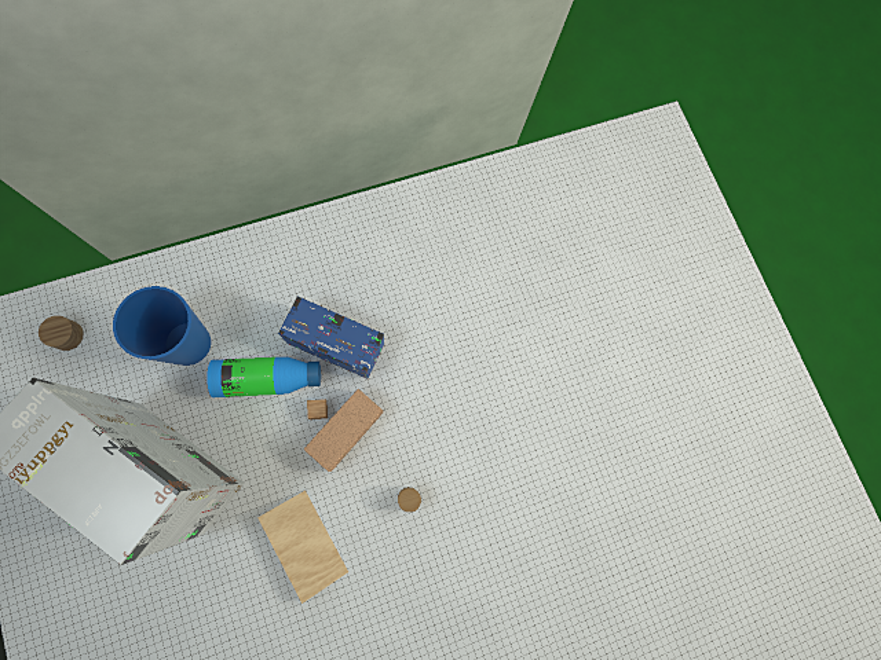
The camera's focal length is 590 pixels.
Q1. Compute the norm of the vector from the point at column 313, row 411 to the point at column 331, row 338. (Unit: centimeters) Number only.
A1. 9.1

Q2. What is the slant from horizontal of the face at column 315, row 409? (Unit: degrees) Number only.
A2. 0

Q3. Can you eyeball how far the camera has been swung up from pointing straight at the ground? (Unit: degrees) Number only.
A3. 14

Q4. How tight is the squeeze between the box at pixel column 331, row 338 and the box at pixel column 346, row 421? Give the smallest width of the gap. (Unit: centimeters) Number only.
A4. 1.8

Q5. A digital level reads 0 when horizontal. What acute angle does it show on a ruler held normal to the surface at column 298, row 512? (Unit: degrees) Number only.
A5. 70

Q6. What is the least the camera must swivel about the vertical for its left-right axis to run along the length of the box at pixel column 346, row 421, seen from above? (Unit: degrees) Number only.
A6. 50

